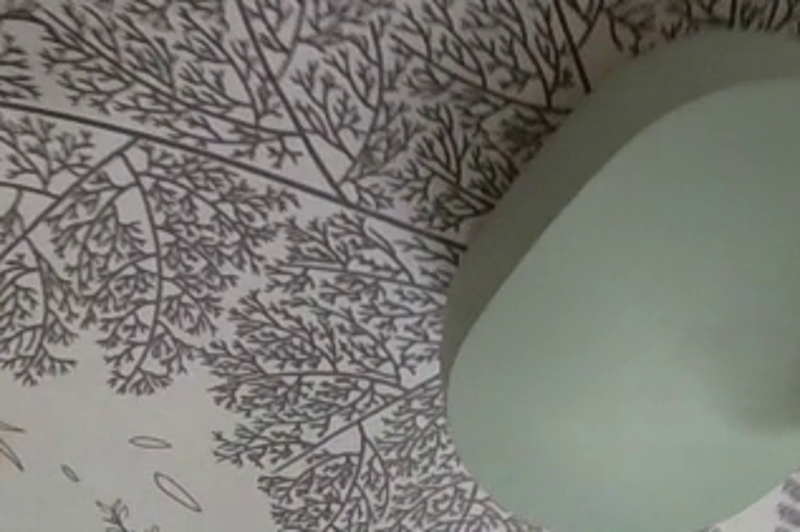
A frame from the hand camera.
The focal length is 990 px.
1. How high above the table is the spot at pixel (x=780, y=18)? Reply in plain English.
Its height is 0.0 cm.
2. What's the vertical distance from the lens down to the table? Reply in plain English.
It's 11.3 cm up.
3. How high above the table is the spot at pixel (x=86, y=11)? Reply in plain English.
It's 0.0 cm up.
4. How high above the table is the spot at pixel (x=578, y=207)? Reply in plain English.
Its height is 2.3 cm.
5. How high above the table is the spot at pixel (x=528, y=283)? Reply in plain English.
It's 2.3 cm up.
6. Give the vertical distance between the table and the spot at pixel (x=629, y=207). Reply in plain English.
Its height is 2.4 cm.
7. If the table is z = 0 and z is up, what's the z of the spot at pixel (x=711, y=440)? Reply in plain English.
It's 2.5 cm up.
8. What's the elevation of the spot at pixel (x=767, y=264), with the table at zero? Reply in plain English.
Its height is 2.5 cm.
